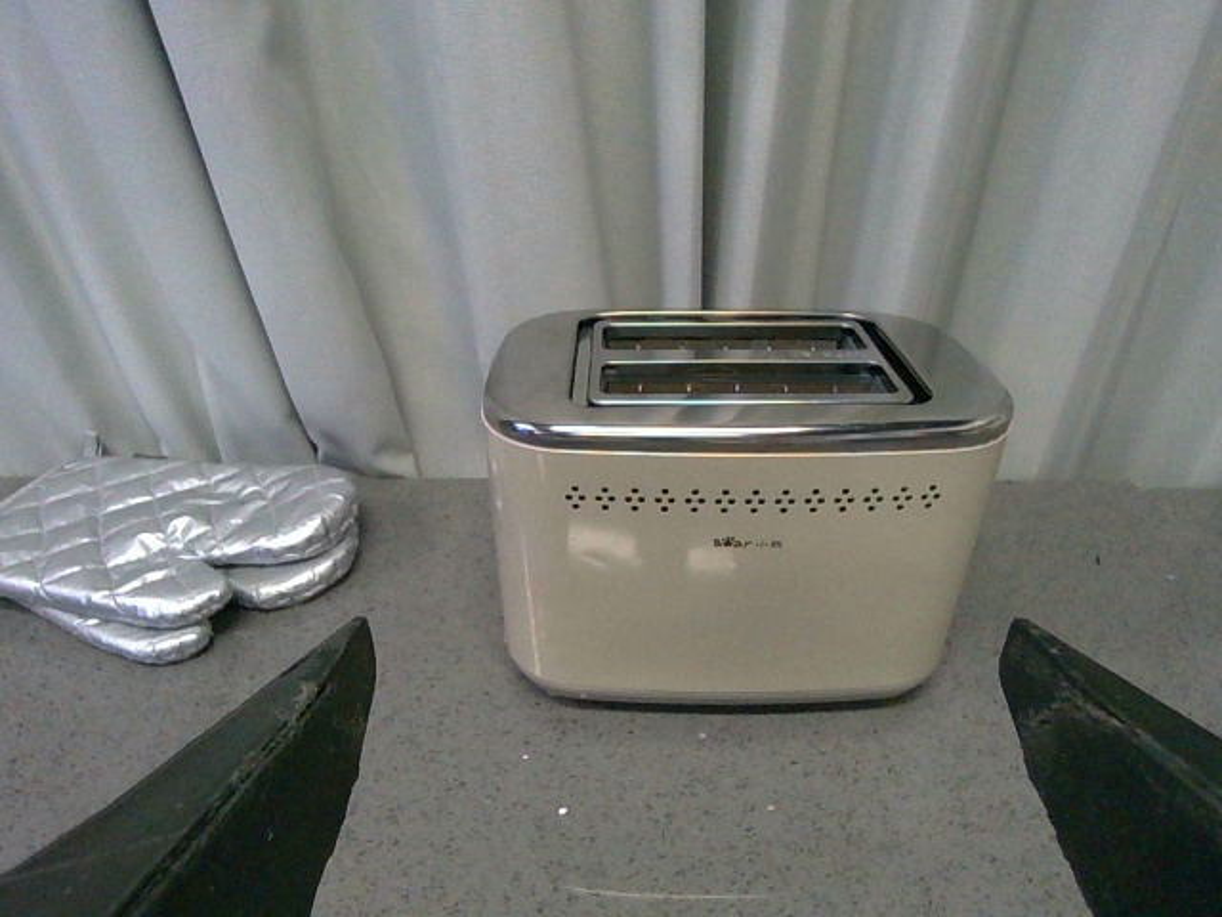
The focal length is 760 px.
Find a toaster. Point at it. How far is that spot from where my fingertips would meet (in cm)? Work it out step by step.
Where the fingertips would meet: at (671, 638), depth ≈ 10.0 cm
Toaster: at (739, 497), depth ≈ 33.4 cm
Ahead = object depth - fingertip depth = 33.4 - 10.0 = 23.4 cm
Right of the fingertips ≈ 4.8 cm
Down from the fingertips ≈ -0.9 cm
Straight-line distance = sqrt(ahead^2 + right^2 + down^2) = sqrt(23.4^2 + 4.8^2 + (-0.9)^2) = 23.9 cm
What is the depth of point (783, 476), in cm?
32.9
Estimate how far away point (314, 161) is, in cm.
49.8
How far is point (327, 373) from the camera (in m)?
0.561
